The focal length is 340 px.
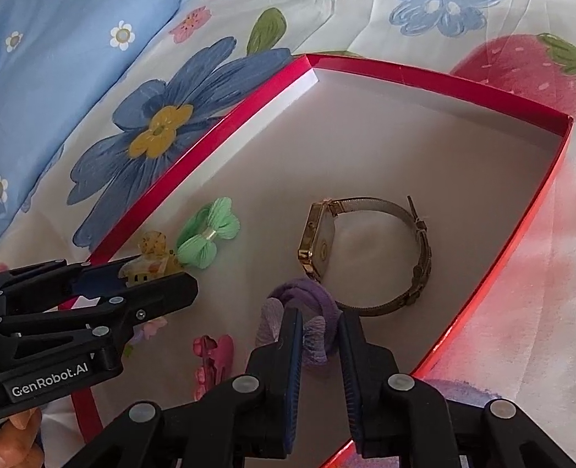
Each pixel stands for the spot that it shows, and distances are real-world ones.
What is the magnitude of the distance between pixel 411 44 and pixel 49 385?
0.327m

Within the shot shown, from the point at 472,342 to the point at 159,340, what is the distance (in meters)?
0.166

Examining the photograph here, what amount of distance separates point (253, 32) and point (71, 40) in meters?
0.336

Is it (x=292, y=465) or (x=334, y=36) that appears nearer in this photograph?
(x=292, y=465)

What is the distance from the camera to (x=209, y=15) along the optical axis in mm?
414

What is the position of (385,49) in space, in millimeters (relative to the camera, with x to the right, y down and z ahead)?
(82, -160, 253)

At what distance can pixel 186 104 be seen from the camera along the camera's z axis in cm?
32.6

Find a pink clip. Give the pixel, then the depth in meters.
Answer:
[213,360], 0.148 meters

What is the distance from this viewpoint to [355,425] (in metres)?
0.066

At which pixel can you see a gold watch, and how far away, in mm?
(362, 250), 160 mm

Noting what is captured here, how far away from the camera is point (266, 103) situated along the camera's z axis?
256 mm

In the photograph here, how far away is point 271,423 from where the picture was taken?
0.068 m

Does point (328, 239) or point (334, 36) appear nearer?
point (328, 239)

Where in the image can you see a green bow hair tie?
[205, 234]

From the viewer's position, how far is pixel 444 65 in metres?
0.215

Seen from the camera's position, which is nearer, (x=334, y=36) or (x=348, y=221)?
(x=348, y=221)

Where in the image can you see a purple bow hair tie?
[307, 310]

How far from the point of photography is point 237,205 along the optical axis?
8.67 inches

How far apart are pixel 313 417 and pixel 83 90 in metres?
0.557

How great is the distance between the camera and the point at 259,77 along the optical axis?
0.289 meters

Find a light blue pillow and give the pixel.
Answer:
(15, 14)

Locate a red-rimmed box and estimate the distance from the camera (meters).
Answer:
(422, 74), 0.181 meters

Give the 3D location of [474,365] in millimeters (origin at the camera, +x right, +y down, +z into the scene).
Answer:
(70, 51, 108)
